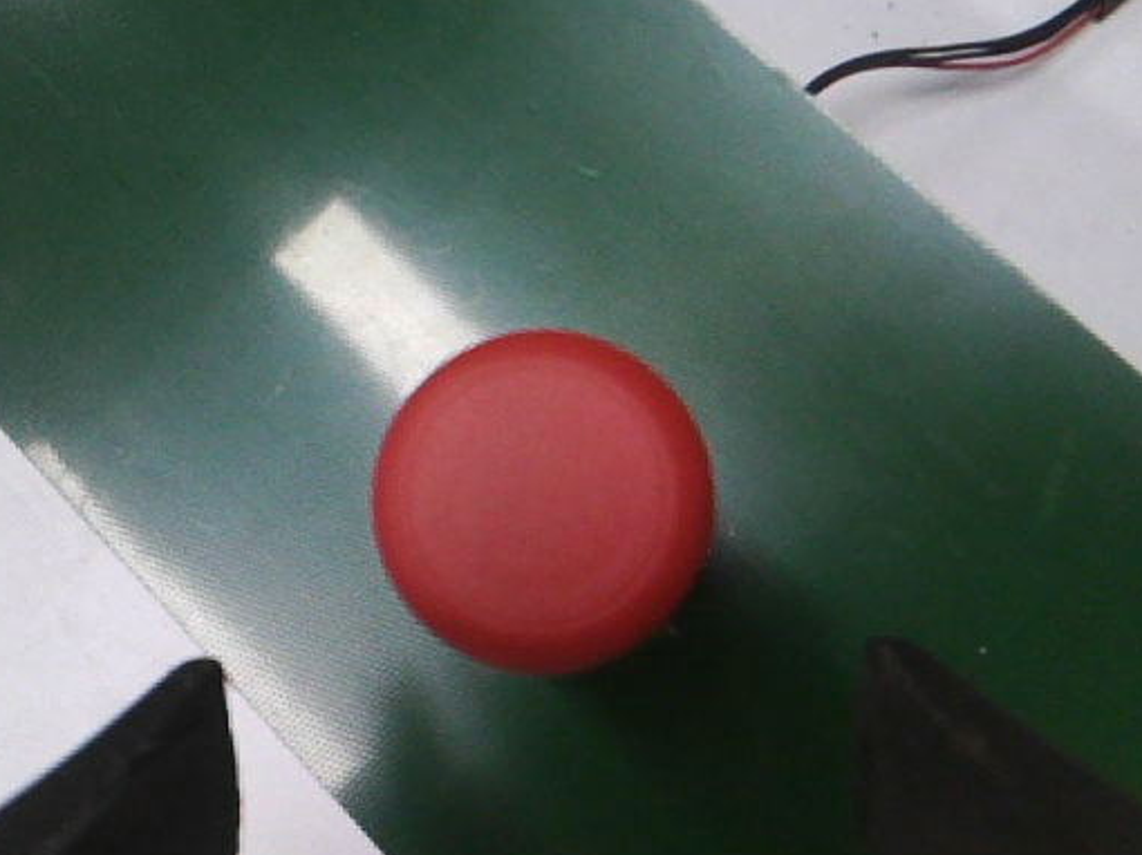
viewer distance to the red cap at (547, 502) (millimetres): 118
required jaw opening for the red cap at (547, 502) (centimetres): 3.8
